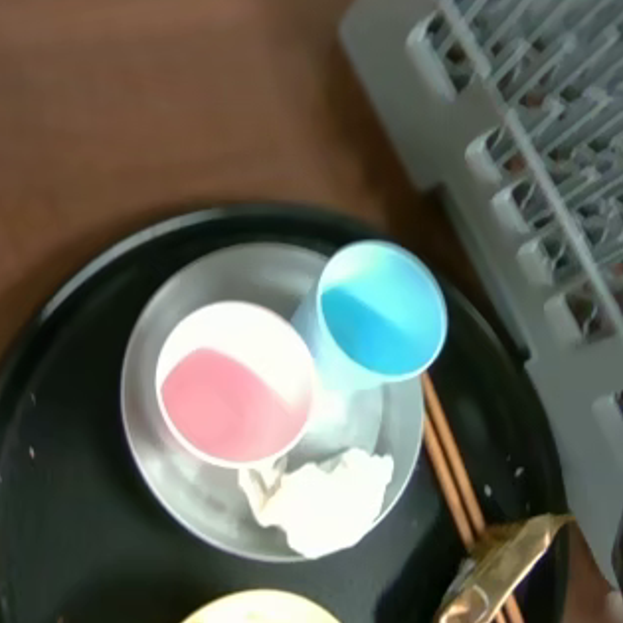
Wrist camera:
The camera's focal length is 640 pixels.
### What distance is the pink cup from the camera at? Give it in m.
0.310

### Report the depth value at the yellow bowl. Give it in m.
0.311

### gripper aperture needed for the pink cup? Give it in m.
0.077

